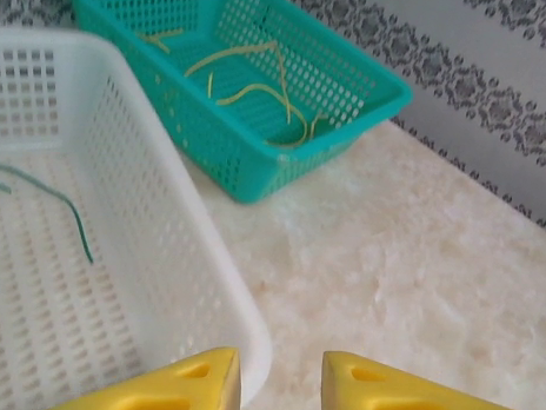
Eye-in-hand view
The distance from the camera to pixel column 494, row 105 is 66.0 cm.
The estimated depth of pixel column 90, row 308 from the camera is 34.1 cm.
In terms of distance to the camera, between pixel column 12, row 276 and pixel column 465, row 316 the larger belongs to pixel column 465, row 316.
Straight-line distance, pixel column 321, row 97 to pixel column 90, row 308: 39.0 cm.
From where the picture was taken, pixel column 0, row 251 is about 35.0 cm away.
